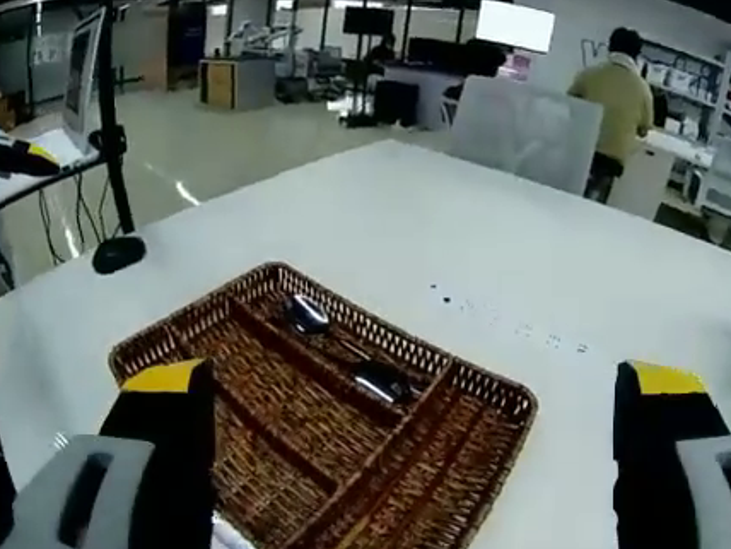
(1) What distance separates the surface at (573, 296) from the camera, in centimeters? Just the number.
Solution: 49.3
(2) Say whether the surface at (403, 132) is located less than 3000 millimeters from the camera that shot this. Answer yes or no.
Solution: no
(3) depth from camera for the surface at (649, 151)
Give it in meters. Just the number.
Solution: 1.911
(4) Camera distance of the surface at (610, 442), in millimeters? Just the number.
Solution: 290
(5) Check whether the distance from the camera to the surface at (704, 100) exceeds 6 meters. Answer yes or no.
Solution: no
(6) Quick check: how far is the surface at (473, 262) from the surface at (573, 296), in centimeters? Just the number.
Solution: 17.1
